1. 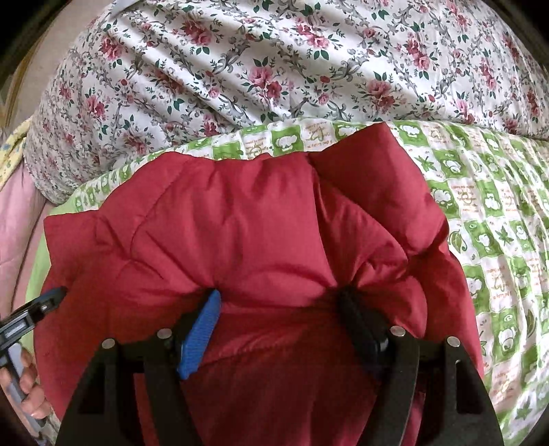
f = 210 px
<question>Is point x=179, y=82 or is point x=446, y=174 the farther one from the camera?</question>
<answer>point x=179, y=82</answer>
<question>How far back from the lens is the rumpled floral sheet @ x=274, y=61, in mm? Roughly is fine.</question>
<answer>191 mm</answer>
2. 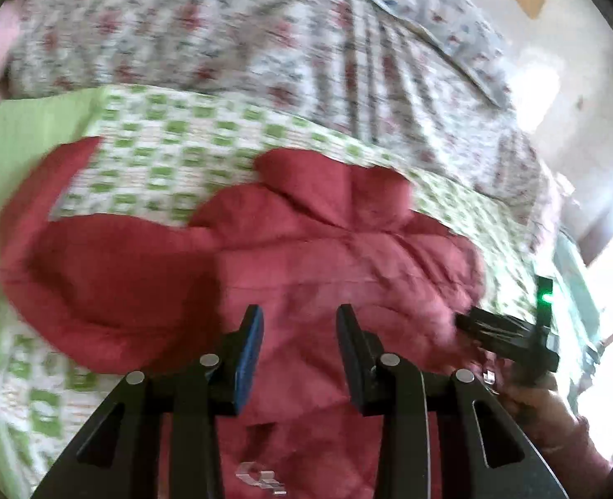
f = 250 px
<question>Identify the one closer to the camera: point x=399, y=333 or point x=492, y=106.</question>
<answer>point x=399, y=333</answer>
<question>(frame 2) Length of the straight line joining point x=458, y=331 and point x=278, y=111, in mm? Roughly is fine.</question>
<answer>438 mm</answer>
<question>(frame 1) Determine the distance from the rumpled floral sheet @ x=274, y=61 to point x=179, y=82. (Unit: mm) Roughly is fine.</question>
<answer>126 mm</answer>
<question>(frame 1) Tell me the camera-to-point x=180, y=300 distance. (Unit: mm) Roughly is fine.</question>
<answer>108 mm</answer>
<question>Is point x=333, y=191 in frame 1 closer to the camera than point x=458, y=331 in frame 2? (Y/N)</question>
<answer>Y</answer>
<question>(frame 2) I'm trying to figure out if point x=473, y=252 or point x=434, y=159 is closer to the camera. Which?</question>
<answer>point x=473, y=252</answer>
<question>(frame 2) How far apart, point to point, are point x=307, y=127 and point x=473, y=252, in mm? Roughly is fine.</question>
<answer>353 mm</answer>
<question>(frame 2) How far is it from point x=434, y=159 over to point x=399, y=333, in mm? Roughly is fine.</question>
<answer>493 mm</answer>
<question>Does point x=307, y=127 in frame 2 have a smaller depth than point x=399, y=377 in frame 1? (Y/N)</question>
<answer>N</answer>
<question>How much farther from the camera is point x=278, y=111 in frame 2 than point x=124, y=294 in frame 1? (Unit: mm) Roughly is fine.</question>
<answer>288 mm</answer>
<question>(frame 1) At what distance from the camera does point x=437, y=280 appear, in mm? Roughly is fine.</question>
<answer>90 mm</answer>
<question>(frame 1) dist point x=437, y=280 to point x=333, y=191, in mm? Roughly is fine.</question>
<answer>80 mm</answer>
